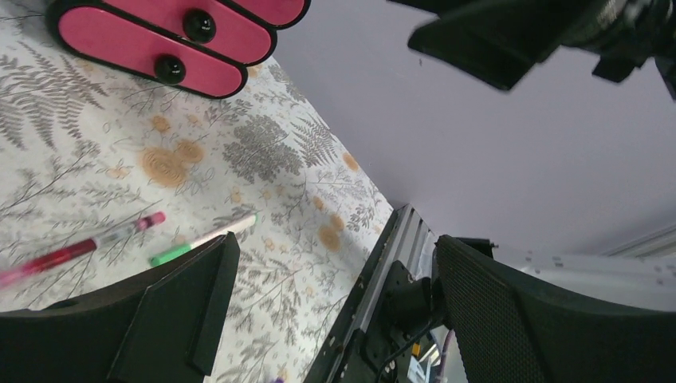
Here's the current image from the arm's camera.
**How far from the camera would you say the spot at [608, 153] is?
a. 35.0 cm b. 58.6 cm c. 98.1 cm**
b.

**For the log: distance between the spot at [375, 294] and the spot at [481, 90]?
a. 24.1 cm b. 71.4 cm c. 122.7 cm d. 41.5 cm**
d.

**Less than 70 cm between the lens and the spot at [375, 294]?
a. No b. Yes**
b.

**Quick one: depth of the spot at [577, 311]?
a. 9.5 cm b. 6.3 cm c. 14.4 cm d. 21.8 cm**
b.

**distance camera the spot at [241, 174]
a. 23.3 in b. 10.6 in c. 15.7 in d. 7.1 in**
c.

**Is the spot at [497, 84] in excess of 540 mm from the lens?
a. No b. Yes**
a.

